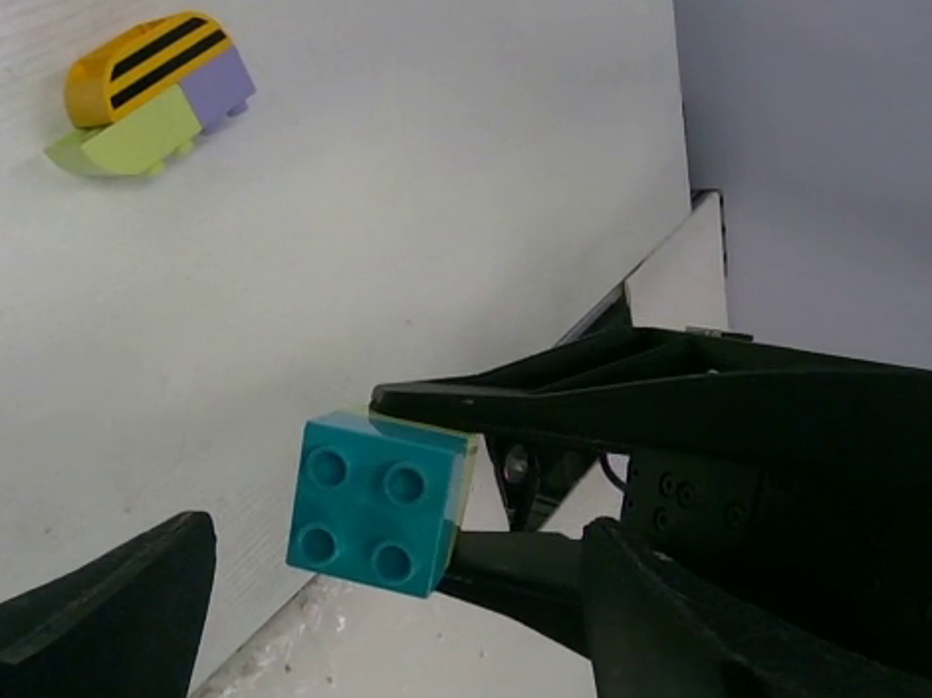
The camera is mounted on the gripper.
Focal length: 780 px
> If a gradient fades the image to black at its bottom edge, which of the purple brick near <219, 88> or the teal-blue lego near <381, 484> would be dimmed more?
the teal-blue lego
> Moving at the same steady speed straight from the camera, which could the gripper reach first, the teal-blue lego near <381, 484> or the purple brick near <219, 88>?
the teal-blue lego
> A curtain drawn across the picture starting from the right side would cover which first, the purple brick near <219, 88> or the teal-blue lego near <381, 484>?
the teal-blue lego
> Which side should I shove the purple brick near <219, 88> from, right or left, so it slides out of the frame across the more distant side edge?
left
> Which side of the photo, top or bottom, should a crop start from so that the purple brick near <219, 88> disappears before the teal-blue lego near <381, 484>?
top
